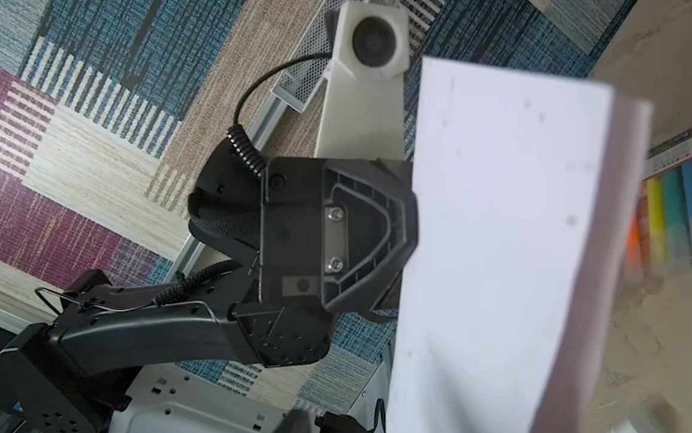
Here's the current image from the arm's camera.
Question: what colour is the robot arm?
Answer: it's black

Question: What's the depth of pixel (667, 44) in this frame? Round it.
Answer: Pixel (667, 44) sits about 44 cm away.

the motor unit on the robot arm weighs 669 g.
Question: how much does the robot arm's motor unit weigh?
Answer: it weighs 669 g.

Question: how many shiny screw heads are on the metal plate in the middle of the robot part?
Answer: two screw heads

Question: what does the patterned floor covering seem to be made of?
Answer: it looks like woven carpet fabric.

